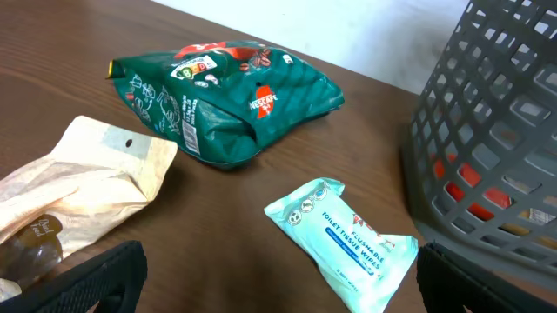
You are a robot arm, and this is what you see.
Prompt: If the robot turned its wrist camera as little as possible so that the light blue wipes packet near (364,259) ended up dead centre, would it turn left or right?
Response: right

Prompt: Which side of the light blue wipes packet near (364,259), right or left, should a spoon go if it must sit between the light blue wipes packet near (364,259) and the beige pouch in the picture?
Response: left

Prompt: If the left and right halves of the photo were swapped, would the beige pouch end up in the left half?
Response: no

